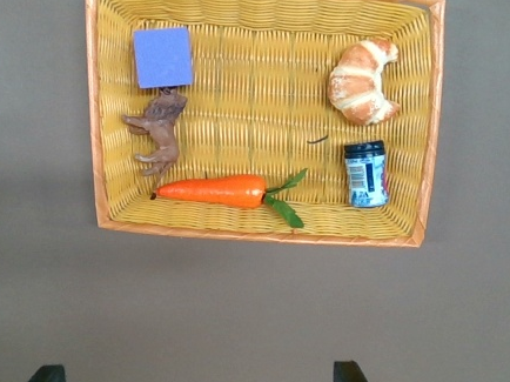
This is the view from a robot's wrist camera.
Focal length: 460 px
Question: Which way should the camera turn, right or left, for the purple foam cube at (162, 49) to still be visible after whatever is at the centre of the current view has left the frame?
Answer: Left

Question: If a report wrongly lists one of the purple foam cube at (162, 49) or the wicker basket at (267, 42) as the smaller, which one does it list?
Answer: The wicker basket

